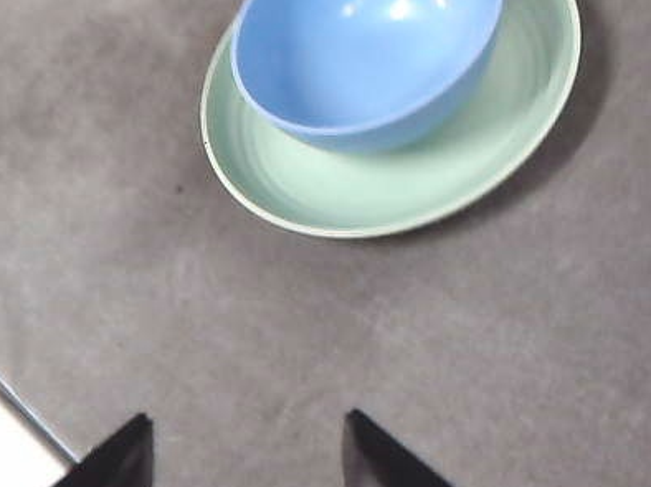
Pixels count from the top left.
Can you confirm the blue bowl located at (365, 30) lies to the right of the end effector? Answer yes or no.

yes

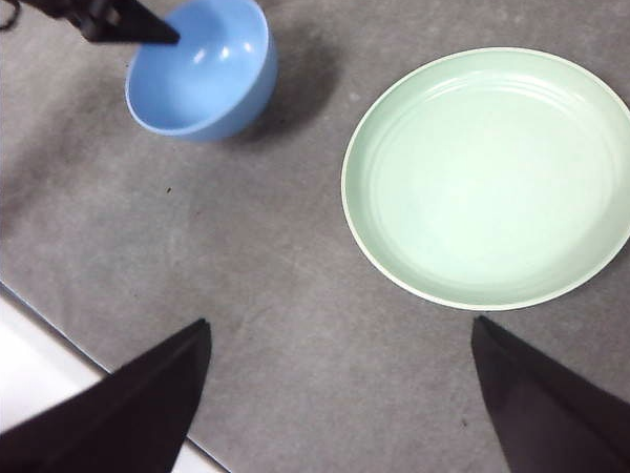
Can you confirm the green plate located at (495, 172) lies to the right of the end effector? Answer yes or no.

yes

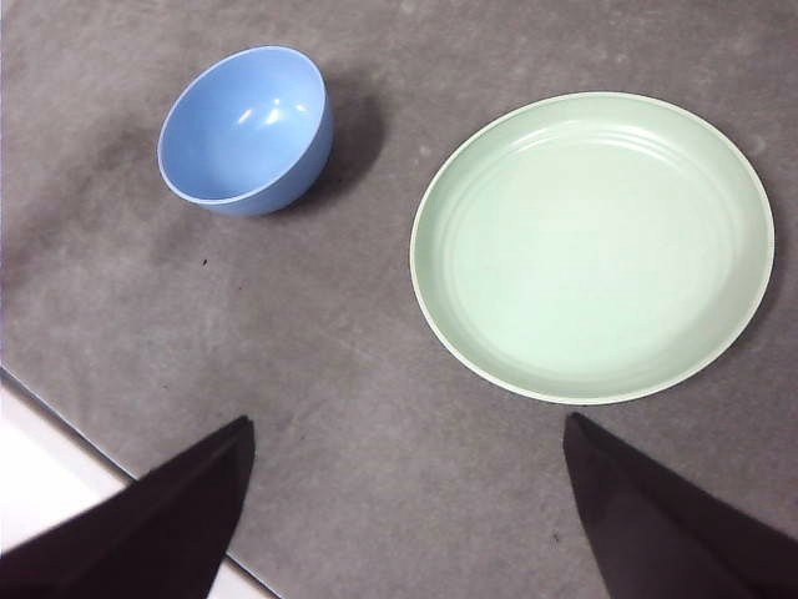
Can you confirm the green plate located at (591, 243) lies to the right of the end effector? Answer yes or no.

yes

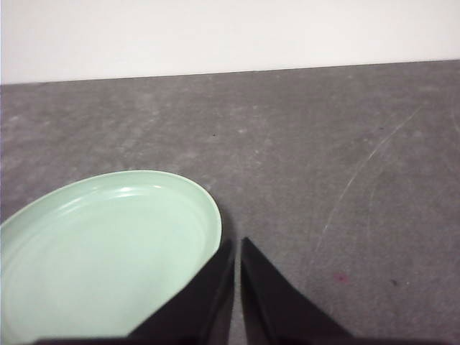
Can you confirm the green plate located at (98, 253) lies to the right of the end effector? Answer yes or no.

no

